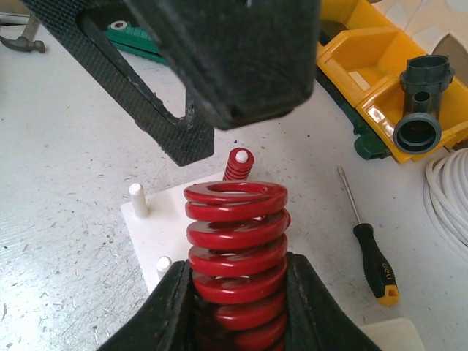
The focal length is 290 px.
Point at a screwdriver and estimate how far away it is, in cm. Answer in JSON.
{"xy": [373, 259], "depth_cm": 33.3}
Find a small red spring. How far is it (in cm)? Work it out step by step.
Position in the image: (238, 166)
Edge pixels: (227, 162), (251, 168)
Apparent size = √((251 − 227)² + (168 − 162)²) = 25 px
Actual size ≈ 2.8 cm
Depth = focal length × actual size / apparent size = 290 × 2.8 / 25 = 32.5 cm
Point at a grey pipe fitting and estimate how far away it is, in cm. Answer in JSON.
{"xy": [418, 110], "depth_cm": 39.3}
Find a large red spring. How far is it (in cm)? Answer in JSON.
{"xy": [235, 241], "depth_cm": 7.8}
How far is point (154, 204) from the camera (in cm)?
33.3
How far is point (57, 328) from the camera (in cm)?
26.0
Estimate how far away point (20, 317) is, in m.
0.260
